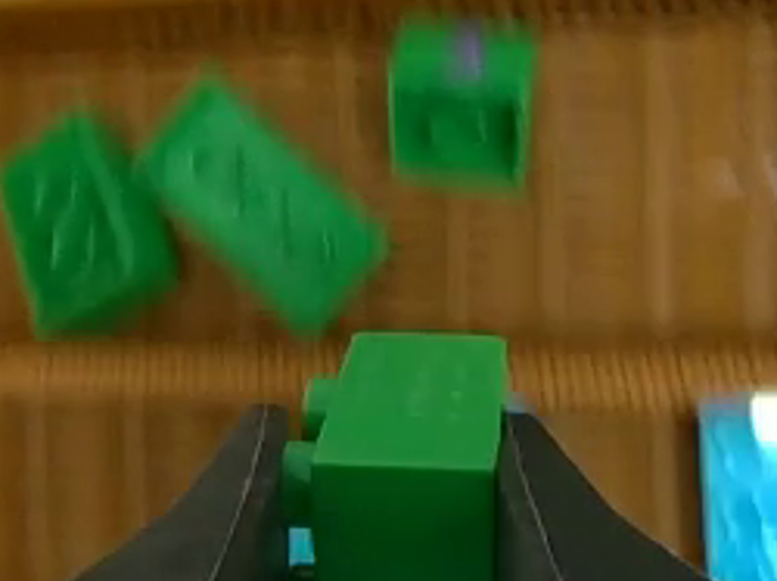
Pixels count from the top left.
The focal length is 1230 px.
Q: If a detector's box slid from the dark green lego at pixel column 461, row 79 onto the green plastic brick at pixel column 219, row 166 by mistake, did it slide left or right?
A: left
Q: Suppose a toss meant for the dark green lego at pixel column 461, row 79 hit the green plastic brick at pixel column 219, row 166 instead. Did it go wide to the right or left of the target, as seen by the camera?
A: left
